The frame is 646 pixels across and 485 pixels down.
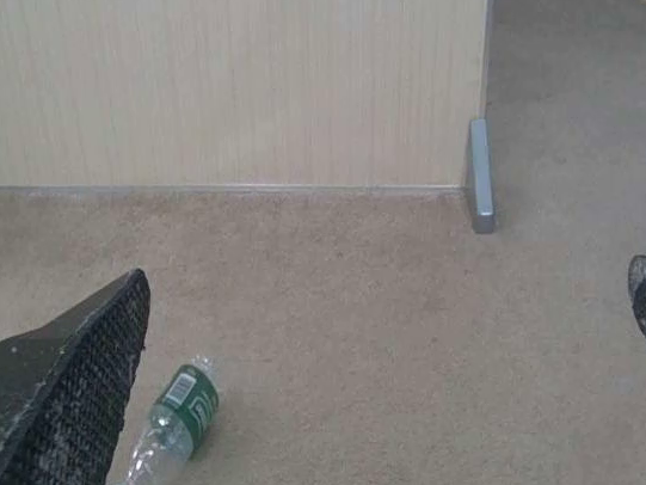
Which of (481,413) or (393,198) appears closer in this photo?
(481,413)

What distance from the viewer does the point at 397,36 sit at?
101.0cm

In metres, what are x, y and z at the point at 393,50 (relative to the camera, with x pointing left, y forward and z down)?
(-0.125, 1.019, -0.249)

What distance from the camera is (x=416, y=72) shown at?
3.358 feet

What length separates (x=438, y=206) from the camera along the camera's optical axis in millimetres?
1048

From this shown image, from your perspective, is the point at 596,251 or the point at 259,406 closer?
the point at 259,406

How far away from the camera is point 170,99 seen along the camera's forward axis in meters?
1.076

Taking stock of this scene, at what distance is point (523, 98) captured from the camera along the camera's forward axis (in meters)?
1.450

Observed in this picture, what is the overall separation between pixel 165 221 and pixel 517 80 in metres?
1.003

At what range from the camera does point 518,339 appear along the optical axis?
752mm

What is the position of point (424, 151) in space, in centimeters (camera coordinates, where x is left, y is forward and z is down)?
(-19.0, 107.7, -12.6)

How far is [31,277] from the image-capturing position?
935mm

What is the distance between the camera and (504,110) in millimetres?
1400

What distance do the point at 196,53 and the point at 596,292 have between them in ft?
2.372

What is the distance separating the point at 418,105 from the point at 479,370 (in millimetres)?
444

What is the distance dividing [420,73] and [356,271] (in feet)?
1.013
